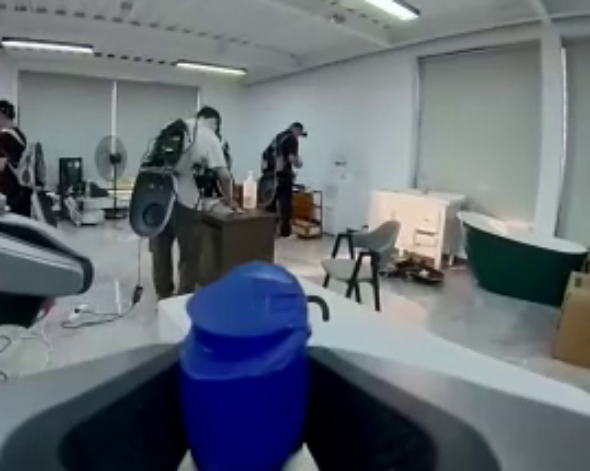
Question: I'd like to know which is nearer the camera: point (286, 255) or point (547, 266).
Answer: point (547, 266)

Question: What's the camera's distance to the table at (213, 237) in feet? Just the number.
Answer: 7.9

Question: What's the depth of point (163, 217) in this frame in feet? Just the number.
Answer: 6.7

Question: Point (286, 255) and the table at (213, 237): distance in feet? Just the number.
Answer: 6.0

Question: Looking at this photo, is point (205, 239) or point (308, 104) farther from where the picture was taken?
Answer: point (308, 104)

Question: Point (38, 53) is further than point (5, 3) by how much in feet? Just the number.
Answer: 4.3

